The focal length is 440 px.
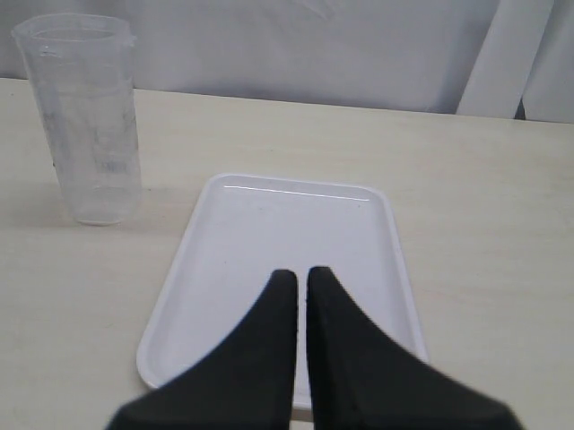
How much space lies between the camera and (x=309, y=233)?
43.7cm

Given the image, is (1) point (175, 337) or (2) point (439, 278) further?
(2) point (439, 278)

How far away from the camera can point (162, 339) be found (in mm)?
322

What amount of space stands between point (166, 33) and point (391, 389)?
0.68 m

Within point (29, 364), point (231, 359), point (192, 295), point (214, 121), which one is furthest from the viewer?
point (214, 121)

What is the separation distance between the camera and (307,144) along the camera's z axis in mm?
594

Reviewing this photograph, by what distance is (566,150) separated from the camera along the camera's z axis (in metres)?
0.65

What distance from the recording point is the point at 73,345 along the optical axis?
0.31m

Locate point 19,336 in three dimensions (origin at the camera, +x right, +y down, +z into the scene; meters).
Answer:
(-0.187, 0.098, 0.314)

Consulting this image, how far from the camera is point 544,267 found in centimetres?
42.6

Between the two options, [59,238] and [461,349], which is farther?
[59,238]

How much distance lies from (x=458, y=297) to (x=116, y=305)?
28.2 centimetres

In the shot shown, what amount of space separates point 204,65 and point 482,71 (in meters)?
0.42

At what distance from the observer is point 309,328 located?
0.344 feet

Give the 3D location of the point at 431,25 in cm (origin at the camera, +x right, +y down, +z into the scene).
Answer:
(21.3, -25.0, 65.0)

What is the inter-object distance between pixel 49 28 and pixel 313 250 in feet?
0.92

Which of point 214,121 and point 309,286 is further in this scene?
point 214,121

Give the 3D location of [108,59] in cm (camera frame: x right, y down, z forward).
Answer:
(-13.4, -10.4, 33.6)

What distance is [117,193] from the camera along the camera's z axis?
0.41 meters

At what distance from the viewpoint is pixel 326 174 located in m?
0.53

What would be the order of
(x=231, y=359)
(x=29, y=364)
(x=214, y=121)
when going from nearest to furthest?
1. (x=231, y=359)
2. (x=29, y=364)
3. (x=214, y=121)

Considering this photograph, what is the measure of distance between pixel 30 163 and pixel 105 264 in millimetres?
199

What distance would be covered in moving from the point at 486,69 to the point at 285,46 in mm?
297
